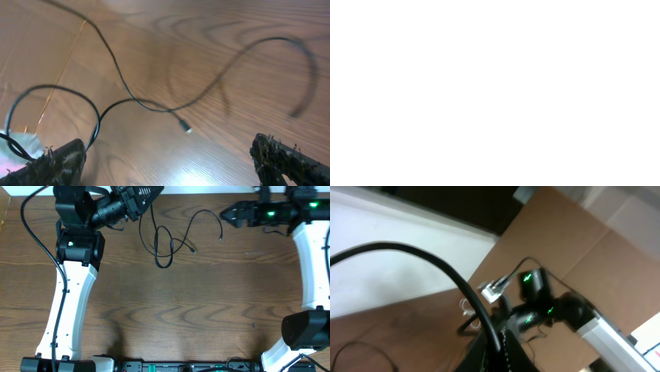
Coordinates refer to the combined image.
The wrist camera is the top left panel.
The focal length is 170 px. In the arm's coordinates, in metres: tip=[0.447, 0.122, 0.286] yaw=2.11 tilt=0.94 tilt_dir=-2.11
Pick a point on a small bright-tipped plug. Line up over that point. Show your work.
Small bright-tipped plug: at (184, 128)
Spot straight below the gripper: (245, 155)
Error right in the picture ~ -0.130 m
Error up in the picture ~ 0.061 m
Picture right, in the arm's axes = (cos(yaw), sin(yaw)) = (cos(2.11), sin(2.11)) = (-0.513, 0.858)
Picture up, in the arm's axes = (-sin(yaw), cos(yaw)) = (-0.858, -0.513)
Move = error right * picture right + error up * picture up = -0.130 * (-0.513, 0.858) + 0.061 * (-0.858, -0.513) = (0.014, -0.143) m
New position = tip + move = (0.447, 0.122) + (0.014, -0.143) = (0.461, -0.021) m
Length of the move = sqrt(0.014**2 + (-0.143)**2) = 0.144 m
Lined up already (within 0.02 m)? 0.144 >= 0.02, so no
